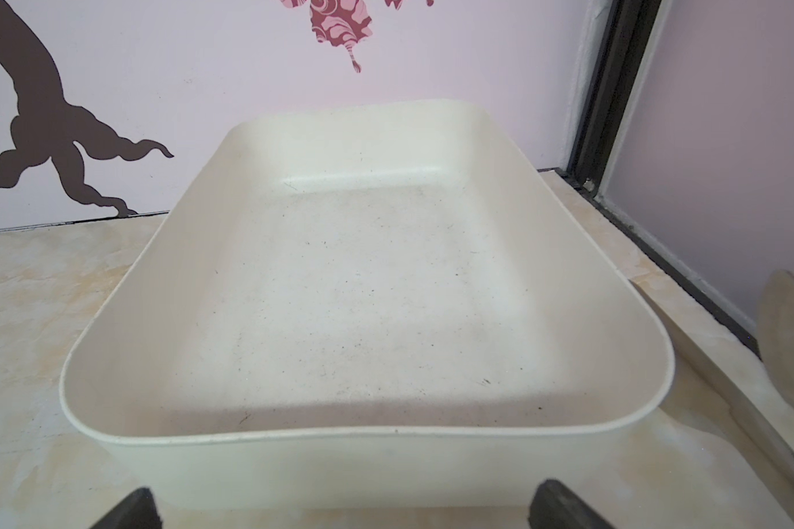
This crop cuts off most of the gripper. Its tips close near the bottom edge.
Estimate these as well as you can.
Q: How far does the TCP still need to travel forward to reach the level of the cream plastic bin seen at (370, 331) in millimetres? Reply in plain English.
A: About 169 mm.
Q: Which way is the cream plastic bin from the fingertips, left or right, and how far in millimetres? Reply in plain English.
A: 19 mm to the right or so.
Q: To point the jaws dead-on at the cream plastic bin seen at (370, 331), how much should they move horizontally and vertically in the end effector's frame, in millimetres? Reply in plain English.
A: It's 19 mm to the right and 62 mm down in the gripper's frame.
